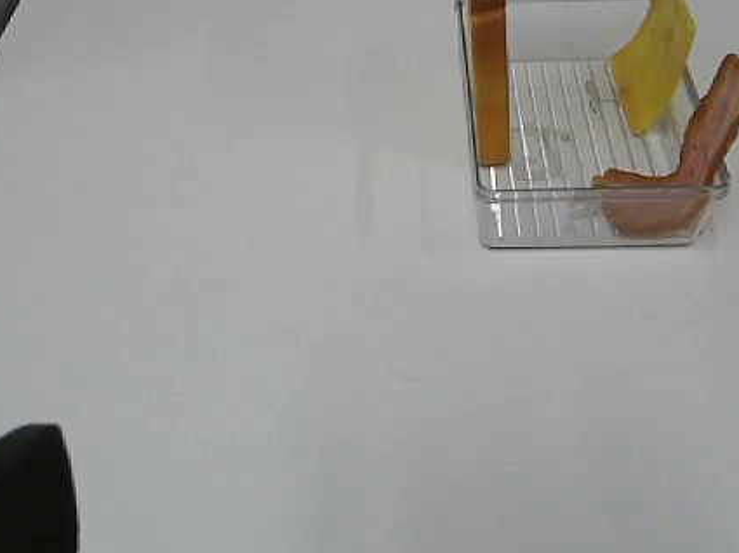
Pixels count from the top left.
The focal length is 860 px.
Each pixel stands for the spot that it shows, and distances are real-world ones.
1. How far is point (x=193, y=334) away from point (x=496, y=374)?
~0.154 meters
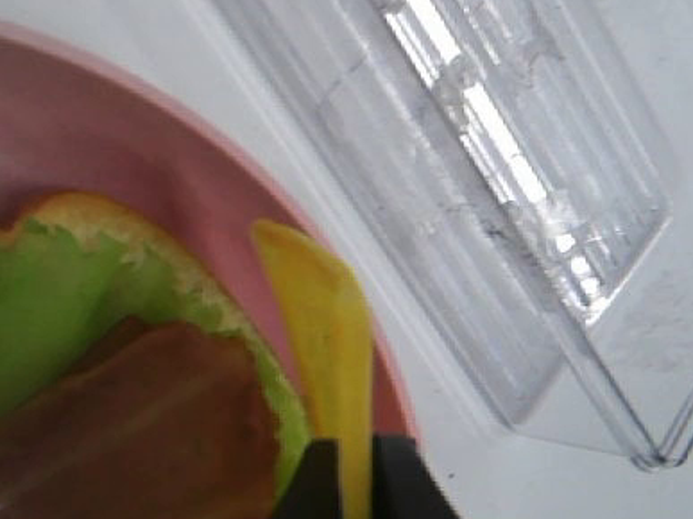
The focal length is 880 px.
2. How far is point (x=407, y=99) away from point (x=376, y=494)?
~0.115 meters
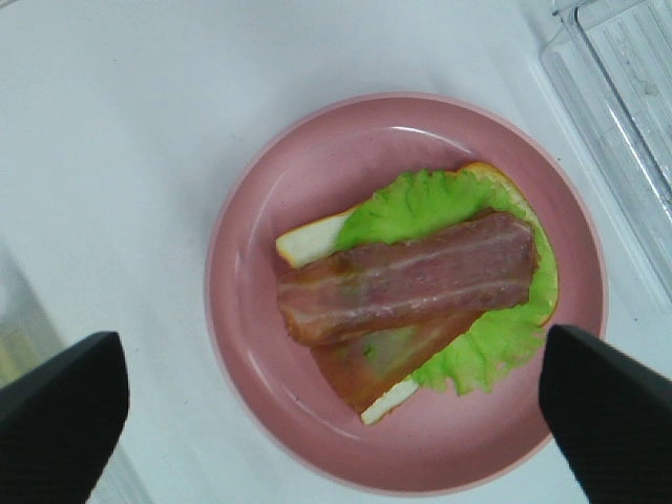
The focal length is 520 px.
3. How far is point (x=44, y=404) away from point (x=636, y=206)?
~0.316 meters
